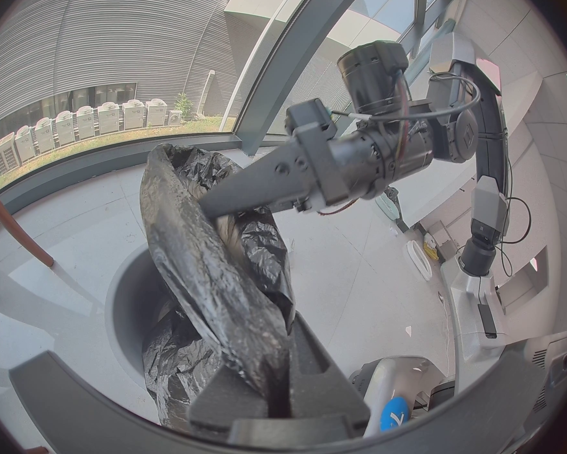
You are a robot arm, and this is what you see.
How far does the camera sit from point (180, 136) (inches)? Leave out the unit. 24.4
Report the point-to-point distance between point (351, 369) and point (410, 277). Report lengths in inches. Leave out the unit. 44.5
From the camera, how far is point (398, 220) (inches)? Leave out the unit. 69.5
